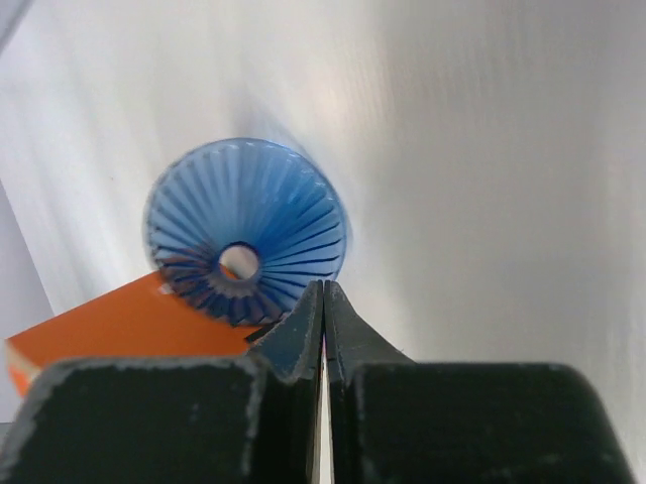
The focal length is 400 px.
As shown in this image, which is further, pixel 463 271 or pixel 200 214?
pixel 200 214

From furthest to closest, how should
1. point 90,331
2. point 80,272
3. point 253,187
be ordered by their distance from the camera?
point 80,272 → point 90,331 → point 253,187

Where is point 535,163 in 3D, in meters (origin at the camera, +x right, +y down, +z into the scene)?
(0.074, -0.029, 0.139)

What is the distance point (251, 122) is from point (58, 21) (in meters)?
0.257

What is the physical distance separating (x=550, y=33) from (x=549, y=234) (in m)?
0.067

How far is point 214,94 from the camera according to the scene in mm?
239

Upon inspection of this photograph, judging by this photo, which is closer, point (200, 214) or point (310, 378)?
point (310, 378)

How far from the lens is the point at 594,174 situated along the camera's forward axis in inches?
5.09

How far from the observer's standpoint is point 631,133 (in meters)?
0.120

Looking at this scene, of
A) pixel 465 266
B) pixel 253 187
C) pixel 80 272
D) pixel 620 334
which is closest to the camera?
pixel 620 334

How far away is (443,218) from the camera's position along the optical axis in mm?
168

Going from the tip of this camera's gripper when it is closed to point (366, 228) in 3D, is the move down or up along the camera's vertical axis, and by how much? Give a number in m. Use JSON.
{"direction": "up", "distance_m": 0.025}

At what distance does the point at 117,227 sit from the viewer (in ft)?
1.314

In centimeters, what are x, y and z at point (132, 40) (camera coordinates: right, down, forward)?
(-13.8, -14.5, 27.7)

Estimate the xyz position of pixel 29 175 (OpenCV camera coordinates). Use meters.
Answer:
(-0.417, -0.096, 0.546)

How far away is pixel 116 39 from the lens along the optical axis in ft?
0.953

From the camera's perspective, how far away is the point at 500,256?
158 millimetres

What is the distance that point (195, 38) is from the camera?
23.4 cm

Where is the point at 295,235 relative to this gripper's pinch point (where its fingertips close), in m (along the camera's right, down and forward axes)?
(-0.016, -0.021, 0.057)

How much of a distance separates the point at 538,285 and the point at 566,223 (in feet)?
0.089

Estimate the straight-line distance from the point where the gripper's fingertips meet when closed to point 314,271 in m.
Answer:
0.059

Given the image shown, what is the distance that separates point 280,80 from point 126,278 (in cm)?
32.3

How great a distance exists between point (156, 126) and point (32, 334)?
0.162 metres

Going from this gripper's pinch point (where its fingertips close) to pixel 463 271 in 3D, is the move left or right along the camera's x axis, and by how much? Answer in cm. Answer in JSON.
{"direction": "right", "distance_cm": 6.0}

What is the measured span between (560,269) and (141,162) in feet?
1.018

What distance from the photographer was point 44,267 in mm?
662

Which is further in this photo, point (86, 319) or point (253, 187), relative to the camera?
point (86, 319)
